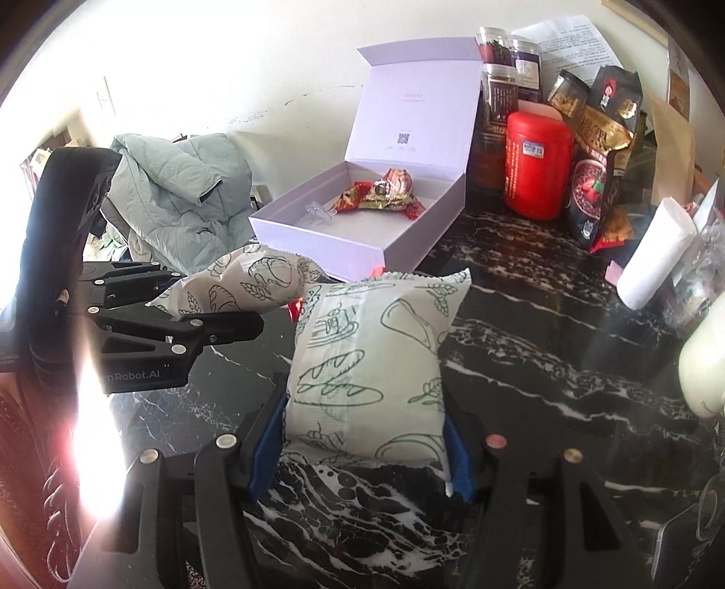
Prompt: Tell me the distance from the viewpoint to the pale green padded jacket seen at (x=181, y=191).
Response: 25.2 inches.

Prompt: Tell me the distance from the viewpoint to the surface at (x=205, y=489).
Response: 2.0 inches.

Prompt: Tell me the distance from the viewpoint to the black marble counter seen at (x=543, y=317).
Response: 9.2 inches.

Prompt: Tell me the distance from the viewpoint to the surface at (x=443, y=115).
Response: 13.4 inches.

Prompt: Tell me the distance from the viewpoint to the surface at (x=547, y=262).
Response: 11.1 inches.

